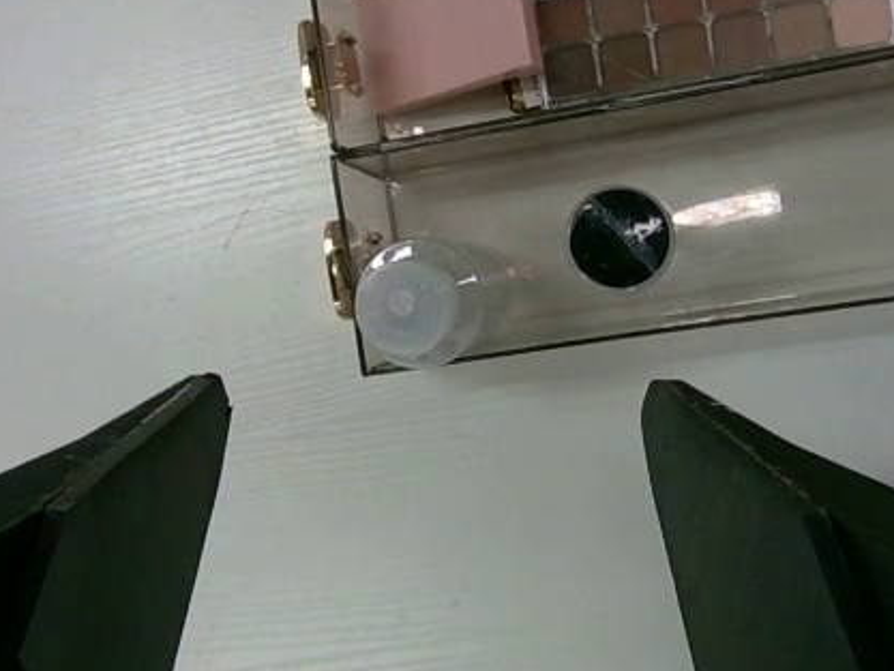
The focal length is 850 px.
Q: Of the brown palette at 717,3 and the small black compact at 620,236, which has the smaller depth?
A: The closer one is the small black compact.
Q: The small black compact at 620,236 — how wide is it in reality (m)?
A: It measures about 0.030 meters.
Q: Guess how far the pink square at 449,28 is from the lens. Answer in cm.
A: Close to 32.2 centimeters.
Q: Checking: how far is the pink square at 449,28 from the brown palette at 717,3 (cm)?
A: The distance is about 9.9 centimeters.
